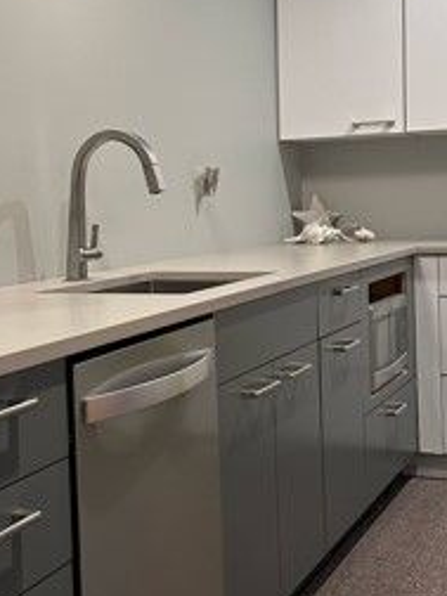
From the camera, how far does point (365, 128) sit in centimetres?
380

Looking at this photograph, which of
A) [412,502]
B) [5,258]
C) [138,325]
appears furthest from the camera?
[412,502]

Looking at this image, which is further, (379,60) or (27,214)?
(379,60)

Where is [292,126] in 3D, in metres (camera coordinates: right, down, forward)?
(0.27, -0.68, 3.90)

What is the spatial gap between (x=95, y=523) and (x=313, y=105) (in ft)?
8.90

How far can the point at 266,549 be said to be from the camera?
2140 millimetres

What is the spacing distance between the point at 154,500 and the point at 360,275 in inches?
56.4

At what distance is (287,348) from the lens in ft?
7.44

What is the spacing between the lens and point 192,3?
3.19m

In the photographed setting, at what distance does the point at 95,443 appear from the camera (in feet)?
4.72

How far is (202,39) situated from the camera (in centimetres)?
325

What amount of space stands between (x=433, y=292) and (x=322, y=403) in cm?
110

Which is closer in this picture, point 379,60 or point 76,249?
point 76,249

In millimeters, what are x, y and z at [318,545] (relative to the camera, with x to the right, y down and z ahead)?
(228, 604, 2471)

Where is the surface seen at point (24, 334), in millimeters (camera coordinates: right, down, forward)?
(-284, 52, 1391)

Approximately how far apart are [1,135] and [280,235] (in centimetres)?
190

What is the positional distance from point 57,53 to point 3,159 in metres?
0.37

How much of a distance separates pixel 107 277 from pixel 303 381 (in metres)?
0.56

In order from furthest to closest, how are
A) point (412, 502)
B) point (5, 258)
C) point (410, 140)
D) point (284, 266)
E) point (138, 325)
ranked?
1. point (410, 140)
2. point (412, 502)
3. point (284, 266)
4. point (5, 258)
5. point (138, 325)

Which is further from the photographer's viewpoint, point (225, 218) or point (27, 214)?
point (225, 218)

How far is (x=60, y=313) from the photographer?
1.67 metres

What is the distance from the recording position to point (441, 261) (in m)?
3.47

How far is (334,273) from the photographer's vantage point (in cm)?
259
